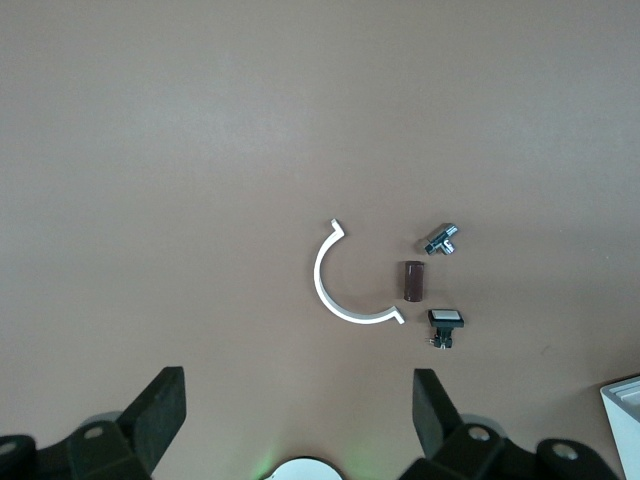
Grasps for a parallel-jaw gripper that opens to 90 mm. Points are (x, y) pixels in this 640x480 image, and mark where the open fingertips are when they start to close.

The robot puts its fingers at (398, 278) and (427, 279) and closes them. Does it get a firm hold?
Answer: Yes

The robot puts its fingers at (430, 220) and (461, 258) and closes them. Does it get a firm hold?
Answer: Yes

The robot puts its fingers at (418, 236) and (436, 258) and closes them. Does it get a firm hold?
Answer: Yes

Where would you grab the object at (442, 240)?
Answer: [[432, 227], [452, 255]]

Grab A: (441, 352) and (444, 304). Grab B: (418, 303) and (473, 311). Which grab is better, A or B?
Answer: A

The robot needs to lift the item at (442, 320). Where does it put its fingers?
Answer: [[414, 320], [469, 328]]

